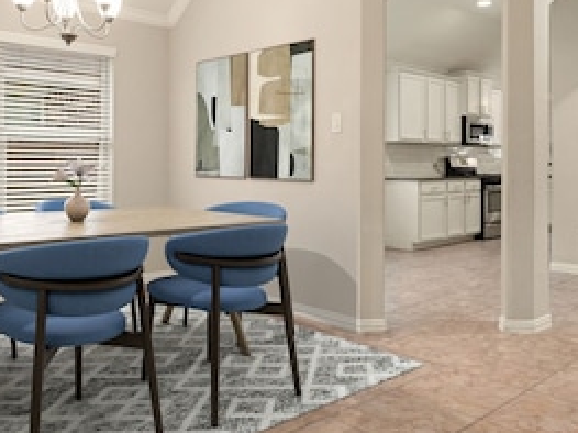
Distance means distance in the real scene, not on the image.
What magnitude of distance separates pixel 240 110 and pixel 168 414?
2530mm

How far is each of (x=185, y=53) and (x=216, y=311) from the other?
3.24m

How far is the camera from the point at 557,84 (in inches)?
215

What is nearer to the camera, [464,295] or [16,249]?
[16,249]

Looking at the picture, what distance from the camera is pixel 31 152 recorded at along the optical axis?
485 cm

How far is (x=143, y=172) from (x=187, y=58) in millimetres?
1084

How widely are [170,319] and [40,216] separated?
1.07 metres

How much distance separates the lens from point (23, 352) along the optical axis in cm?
338

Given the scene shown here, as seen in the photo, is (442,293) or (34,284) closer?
(34,284)

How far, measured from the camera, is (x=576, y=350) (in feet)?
10.9

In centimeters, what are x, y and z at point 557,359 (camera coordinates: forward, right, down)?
(317, 142, 74)

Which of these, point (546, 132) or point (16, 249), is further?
point (546, 132)

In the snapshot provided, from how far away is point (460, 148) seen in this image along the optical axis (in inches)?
338

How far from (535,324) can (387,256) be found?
10.7 feet

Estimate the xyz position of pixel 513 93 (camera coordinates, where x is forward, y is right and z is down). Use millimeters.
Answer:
(3534, 1367, -757)

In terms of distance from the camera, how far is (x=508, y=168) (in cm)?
356

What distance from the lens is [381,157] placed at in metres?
3.63

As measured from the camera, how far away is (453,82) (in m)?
8.12

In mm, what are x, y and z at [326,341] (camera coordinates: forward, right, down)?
(3493, 222, 709)

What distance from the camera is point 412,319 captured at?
3.98 meters

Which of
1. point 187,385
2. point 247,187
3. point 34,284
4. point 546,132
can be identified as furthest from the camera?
point 247,187

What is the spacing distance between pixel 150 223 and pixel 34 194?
2439 millimetres

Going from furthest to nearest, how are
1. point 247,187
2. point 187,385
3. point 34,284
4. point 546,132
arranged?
point 247,187
point 546,132
point 187,385
point 34,284
